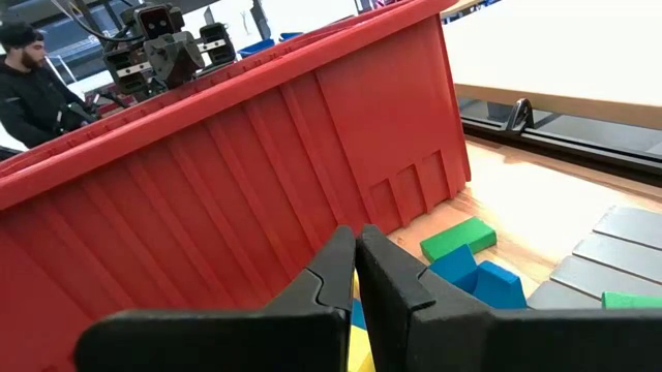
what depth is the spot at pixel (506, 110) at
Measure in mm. 516 mm
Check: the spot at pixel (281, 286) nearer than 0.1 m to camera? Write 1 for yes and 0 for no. 0
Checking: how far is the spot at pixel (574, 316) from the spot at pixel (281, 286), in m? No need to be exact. 0.29 m
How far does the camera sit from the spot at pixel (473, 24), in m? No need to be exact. 1.01 m
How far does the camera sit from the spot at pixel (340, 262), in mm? 78 mm
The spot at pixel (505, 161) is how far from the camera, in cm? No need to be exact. 41 cm
